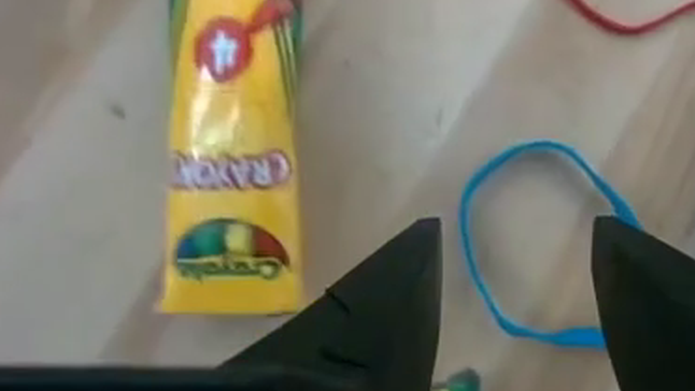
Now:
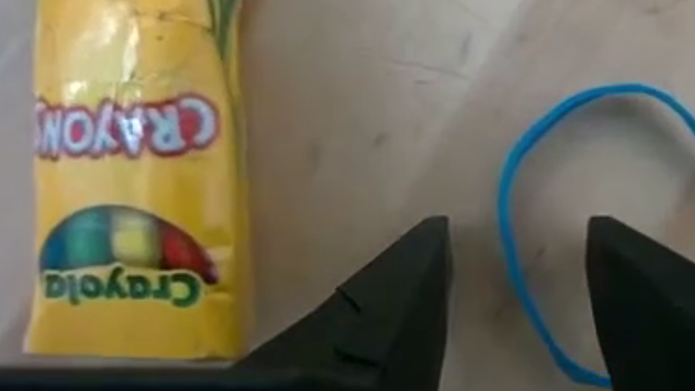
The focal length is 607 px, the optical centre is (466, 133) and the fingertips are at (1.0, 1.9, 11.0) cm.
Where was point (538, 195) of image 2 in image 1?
[486, 214]
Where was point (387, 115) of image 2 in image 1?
[389, 159]
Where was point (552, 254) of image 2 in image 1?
[495, 252]
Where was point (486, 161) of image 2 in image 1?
[452, 191]
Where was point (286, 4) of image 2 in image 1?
[323, 88]
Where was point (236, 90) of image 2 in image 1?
[297, 145]
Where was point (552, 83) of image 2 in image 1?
[494, 140]
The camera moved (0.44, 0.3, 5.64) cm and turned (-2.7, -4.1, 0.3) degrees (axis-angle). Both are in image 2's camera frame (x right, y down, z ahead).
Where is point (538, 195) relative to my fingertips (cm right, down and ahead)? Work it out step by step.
Match in image 1: (486, 214)
Lens distortion: small, but the point shifts too little to triangulate reliably
Depth ≈ 10.7 cm
Right of the camera = (x - centre x) * depth / focal length = (538 - 466) * 10.7 / 607 = 1.3 cm
Down from the camera = (y - centre y) * depth / focal length = (195 - 133) * 10.7 / 607 = 1.1 cm
From the fingertips = (right, down, depth) - fingertips = (1.3, 1.1, 10.7) - (1.0, 1.9, 11.0) = (0.3, -0.8, -0.3) cm
Would the fingertips close on that exact spot? yes
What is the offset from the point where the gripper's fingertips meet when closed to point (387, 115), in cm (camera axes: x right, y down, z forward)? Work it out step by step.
Match in image 1: (389, 159)
Lens distortion: small
Corrected for the turn = (389, 159) rotated by (2.7, 4.1, -0.3) degrees = (433, 131)
Parallax in x = 433 - 387 = 46 px
Pixels from centre = 433 - 466 = -33 px
Depth = (focal length * move right - pixels from centre * move ahead) / parallax = (607 * 0.44 - (-33) * 5.64) / 46 = (267.08 - (-186.12)) / 46 = 453.2 / 46 = 9.9 cm
Right of the camera = (x - centre x) * depth / focal length = (387 - 466) * 9.9 / 607 = -1.3 cm
Down from the camera = (y - centre y) * depth / focal length = (115 - 133) * 9.9 / 607 = -0.3 cm
From the fingertips = (right, down, depth) - fingertips = (-1.3, -0.3, 9.9) - (1.0, 1.9, 11.0) = (-2.3, -2.2, -1.1) cm
Would the fingertips close on that exact spot? no
